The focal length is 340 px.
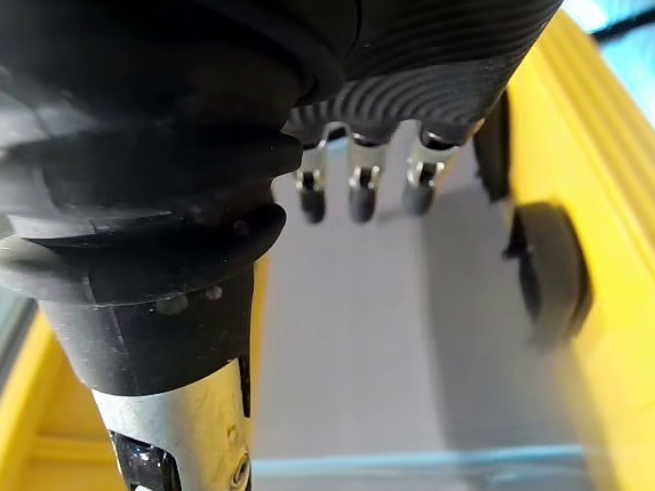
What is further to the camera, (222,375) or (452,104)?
(452,104)

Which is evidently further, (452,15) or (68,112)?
(452,15)

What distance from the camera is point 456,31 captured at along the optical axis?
7.9 cm

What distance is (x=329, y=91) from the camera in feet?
0.244

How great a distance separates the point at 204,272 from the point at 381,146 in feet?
0.424

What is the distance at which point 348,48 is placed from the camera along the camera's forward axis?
0.069m

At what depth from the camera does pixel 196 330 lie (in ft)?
0.231

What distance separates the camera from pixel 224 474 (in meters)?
0.092

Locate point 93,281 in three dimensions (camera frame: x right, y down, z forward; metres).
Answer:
(-0.039, 0.006, 0.056)

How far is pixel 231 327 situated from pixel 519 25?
93 millimetres

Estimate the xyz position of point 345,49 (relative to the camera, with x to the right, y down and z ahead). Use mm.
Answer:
(3, -37, 69)

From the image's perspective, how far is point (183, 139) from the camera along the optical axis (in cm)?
5.4

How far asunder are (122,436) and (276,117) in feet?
0.262

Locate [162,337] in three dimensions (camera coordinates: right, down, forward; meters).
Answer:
(-0.033, 0.019, 0.068)

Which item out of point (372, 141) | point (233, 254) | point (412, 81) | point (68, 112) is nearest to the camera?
point (68, 112)

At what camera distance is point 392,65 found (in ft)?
0.290

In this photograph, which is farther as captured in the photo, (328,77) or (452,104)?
(452,104)

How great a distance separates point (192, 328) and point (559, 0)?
108 mm

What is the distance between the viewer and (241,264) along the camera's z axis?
6.8cm

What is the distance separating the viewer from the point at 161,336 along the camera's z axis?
6.8cm

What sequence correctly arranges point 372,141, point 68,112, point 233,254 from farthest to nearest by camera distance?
point 372,141
point 233,254
point 68,112

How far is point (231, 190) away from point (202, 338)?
33mm

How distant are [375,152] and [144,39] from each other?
0.138 meters
